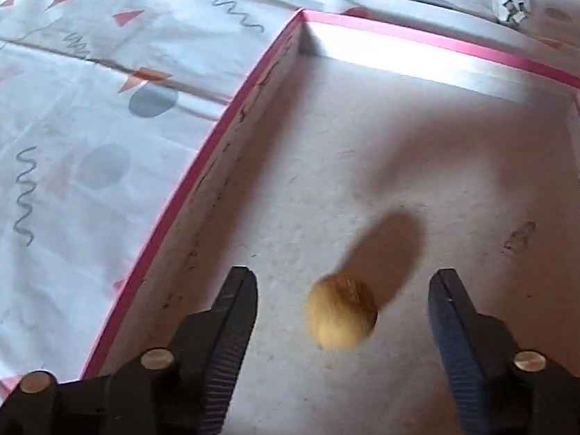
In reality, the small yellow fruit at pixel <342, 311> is 2.3 cm wide.
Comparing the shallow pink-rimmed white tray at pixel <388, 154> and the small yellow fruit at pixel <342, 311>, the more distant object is the shallow pink-rimmed white tray.
